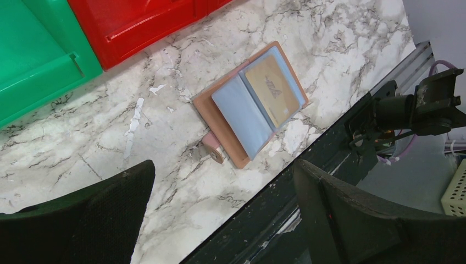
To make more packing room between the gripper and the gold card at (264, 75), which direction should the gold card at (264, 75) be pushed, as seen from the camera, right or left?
right
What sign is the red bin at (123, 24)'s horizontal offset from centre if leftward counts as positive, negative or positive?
positive
